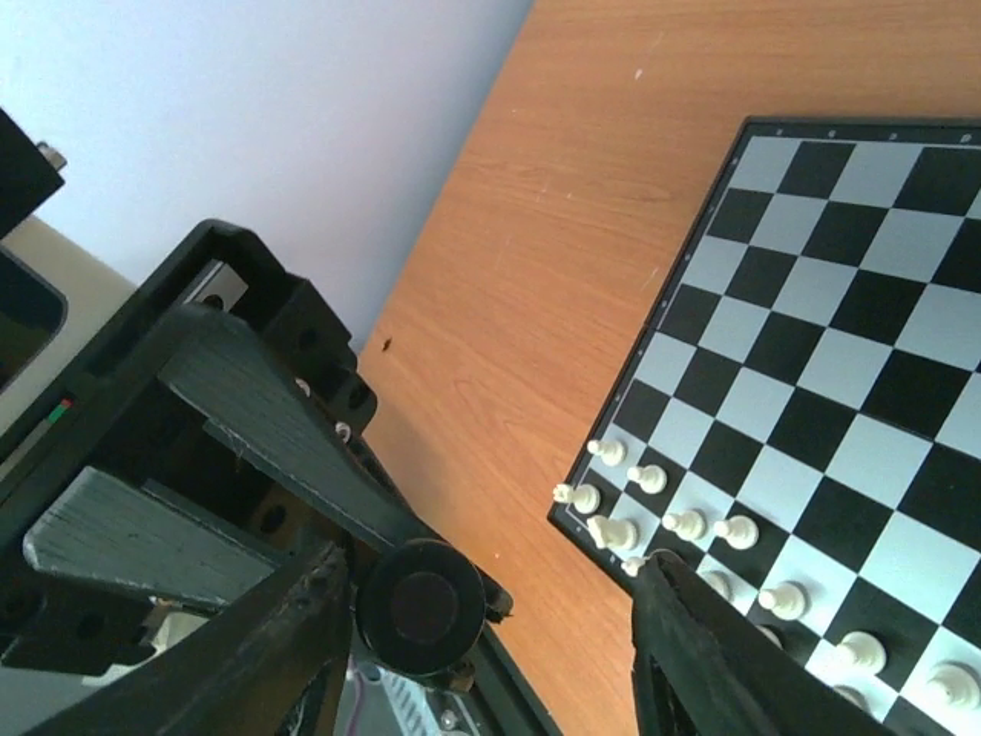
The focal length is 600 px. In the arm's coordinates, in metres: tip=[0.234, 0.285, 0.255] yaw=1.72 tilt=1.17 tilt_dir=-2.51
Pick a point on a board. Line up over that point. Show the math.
Board: at (799, 382)
Going straight down, the gripper lands at: (936, 626)
Offset right in the picture ≈ -0.026 m
Offset up in the picture ≈ 0.112 m
Picture right, in the arm's axes = (cos(yaw), sin(yaw)) = (cos(1.72), sin(1.72)) = (-0.149, 0.989)
Picture up, in the arm's axes = (-sin(yaw), cos(yaw)) = (-0.989, -0.149)
Move = offset right × picture right + offset up × picture up = -0.026 × (-0.149, 0.989) + 0.112 × (-0.989, -0.149) = (-0.107, -0.042) m
New position = tip + move = (0.234, 0.285) + (-0.107, -0.042) = (0.127, 0.243) m
Length of the move = √((-0.107)² + (-0.042)²) = 0.115 m
Lined up before the move (within 0.02 m)? 0.115 ≥ 0.02, so no
